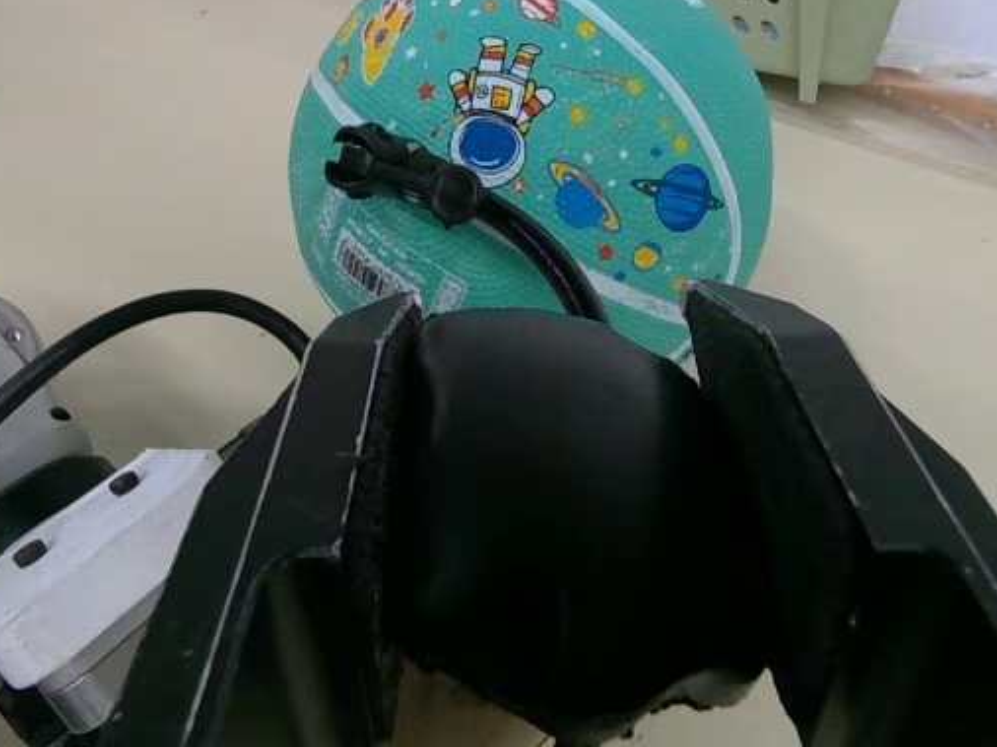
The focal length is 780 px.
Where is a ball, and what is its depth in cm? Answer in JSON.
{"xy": [552, 62], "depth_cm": 21.6}
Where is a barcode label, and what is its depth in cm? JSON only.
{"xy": [355, 263], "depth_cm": 23.5}
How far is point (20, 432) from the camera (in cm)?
19.6
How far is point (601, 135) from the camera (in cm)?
21.3
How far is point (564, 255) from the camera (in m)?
0.18
